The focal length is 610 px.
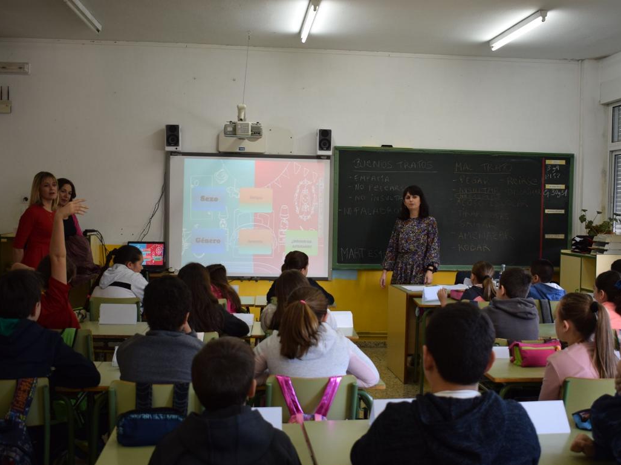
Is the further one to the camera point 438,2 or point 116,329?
point 438,2

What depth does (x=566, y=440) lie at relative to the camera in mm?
1929

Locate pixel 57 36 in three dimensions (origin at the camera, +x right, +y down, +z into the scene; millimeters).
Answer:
(-2519, -1959, 6174)

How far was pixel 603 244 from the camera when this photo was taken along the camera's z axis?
5.77m

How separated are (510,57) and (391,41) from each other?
1448 millimetres

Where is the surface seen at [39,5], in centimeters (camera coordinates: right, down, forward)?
(-228, -191, 522)

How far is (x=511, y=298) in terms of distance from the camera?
3.66 metres

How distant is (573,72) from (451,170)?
179cm

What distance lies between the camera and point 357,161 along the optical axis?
21.2 ft

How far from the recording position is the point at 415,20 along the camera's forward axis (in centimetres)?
541

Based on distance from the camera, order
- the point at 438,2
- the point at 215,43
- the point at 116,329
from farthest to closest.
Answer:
1. the point at 215,43
2. the point at 438,2
3. the point at 116,329

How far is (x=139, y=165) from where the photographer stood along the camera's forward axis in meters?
6.34

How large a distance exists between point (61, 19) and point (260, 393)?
14.4ft

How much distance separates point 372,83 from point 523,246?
244 cm

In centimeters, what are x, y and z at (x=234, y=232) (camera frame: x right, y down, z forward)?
(-79, 0, 638)

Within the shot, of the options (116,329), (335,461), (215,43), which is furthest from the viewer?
(215,43)

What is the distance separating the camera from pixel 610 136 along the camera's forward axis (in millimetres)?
6588

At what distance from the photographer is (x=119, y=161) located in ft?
20.8

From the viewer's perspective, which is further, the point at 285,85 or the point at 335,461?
the point at 285,85

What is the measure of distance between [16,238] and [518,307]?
3709 millimetres

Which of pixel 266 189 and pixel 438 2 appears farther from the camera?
pixel 266 189

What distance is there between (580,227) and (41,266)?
5.54 meters

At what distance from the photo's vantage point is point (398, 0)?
4.90 m
